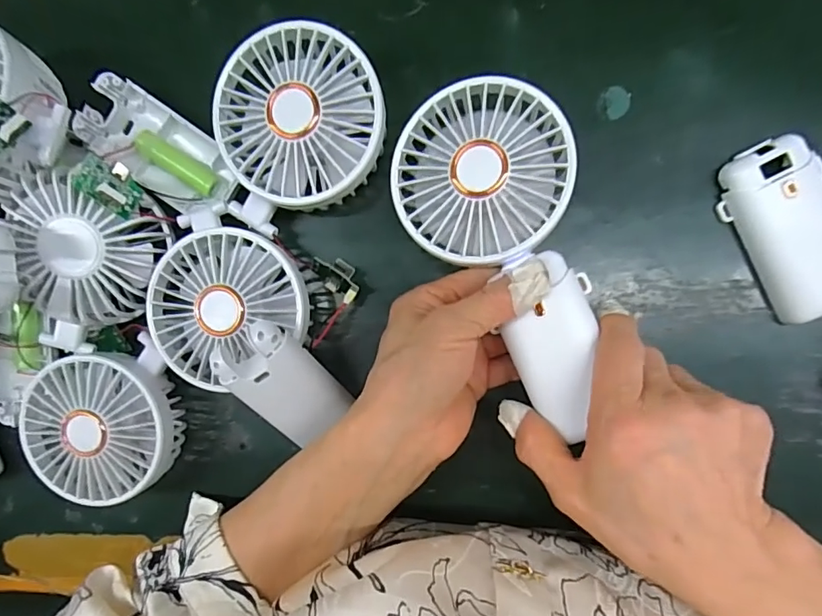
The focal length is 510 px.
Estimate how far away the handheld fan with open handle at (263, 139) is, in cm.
27.7
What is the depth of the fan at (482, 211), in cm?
25.5
